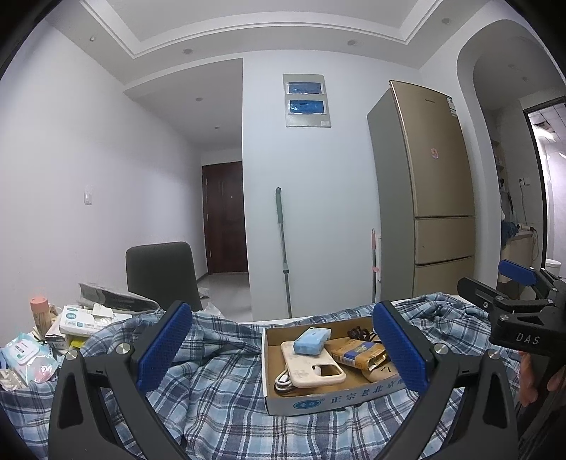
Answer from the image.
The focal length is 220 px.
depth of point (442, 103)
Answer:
88.8 cm or so.
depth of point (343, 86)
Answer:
137.5 cm or so.
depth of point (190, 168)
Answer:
342.9 cm or so.
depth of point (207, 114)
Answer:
242.7 cm or so.
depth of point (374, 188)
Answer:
143.5 cm or so.
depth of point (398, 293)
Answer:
120.5 cm or so.
